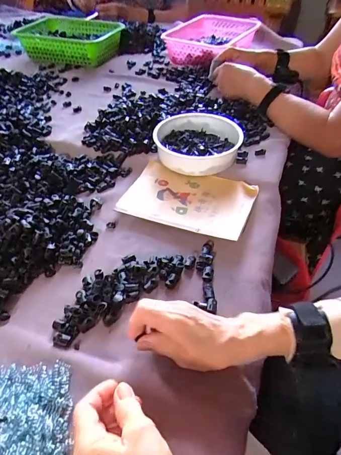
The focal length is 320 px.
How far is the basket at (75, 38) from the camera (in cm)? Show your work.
Opposite edges: (12, 33), (119, 43)
Actual size ≈ 33.2 cm
Apparent size = √((119 - 12)² + (43 - 33)²) = 107 px
Depth = focal length × actual size / apparent size = 320 × 33.2 / 107 = 99.3 cm
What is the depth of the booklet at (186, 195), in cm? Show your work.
Opposite edges: (127, 189), (248, 218)
Actual size ≈ 20.6 cm
Apparent size = √((248 - 127)² + (218 - 189)²) = 124 px
Depth = focal length × actual size / apparent size = 320 × 20.6 / 124 = 53.2 cm
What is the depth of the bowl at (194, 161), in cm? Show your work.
Opposite edges: (152, 137), (244, 137)
Actual size ≈ 17.6 cm
Apparent size = 244 - 152 = 92 px
Depth = focal length × actual size / apparent size = 320 × 17.6 / 92 = 61.2 cm
